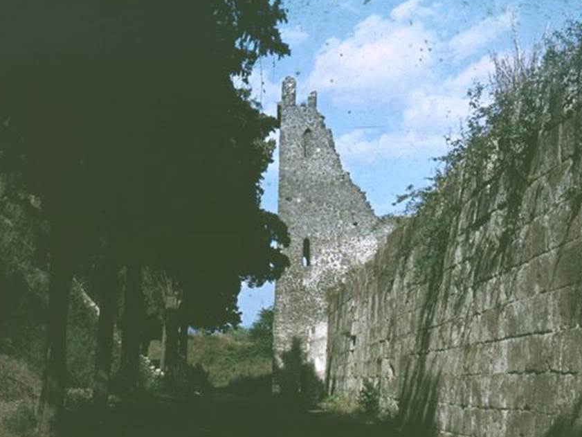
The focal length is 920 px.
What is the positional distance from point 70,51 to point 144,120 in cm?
137

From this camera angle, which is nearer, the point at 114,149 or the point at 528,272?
the point at 528,272

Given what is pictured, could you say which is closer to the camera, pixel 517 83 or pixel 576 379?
pixel 576 379

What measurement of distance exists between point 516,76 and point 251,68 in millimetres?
4927

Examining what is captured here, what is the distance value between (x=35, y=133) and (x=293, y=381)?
25.3 metres

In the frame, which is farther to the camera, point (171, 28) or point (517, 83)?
point (171, 28)

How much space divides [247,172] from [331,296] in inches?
273

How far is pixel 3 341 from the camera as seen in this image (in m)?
16.1

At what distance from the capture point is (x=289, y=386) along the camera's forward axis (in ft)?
113

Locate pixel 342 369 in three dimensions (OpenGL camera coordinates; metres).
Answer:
(1.15, -3.39, -20.78)

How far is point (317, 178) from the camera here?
36265mm

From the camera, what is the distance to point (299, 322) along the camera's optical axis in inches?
1407

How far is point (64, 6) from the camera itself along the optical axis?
29.2ft

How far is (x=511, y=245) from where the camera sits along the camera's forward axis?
7.83 metres

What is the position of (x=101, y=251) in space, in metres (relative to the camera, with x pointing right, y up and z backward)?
(-3.02, -0.52, -14.72)

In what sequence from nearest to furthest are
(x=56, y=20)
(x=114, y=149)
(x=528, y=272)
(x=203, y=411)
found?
(x=528, y=272)
(x=56, y=20)
(x=114, y=149)
(x=203, y=411)

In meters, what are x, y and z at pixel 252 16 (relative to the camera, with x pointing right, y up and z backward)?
(-0.47, 2.44, -11.17)

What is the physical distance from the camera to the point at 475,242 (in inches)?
351

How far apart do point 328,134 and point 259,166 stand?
47.1 feet

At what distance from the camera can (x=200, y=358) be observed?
55971 millimetres

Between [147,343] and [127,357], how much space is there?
22.2 meters

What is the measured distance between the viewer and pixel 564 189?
6688mm

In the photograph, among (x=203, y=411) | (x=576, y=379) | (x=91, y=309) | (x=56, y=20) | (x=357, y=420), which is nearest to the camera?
(x=576, y=379)
